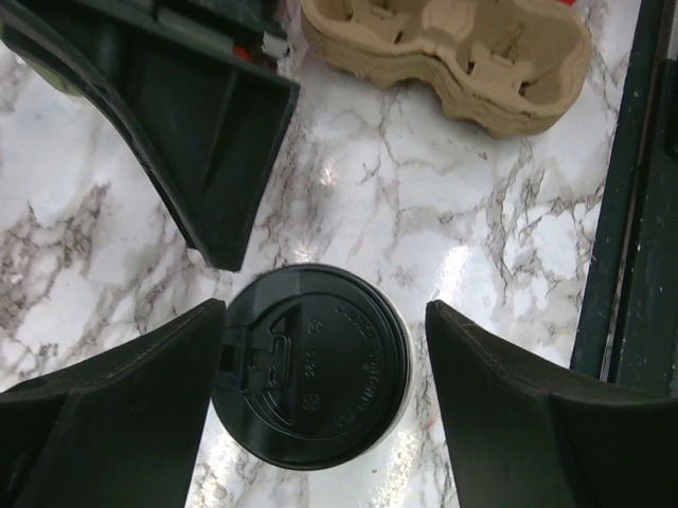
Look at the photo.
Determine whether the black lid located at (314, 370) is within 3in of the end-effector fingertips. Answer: Yes
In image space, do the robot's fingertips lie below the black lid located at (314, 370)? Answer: No
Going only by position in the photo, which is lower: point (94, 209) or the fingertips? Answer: The fingertips
